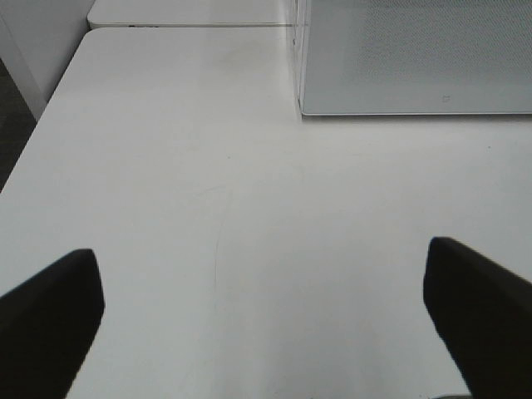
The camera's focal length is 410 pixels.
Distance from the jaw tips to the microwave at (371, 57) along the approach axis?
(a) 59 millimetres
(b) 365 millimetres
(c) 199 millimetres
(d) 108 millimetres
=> (b) 365 millimetres
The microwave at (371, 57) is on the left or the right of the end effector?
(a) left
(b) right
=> (b) right
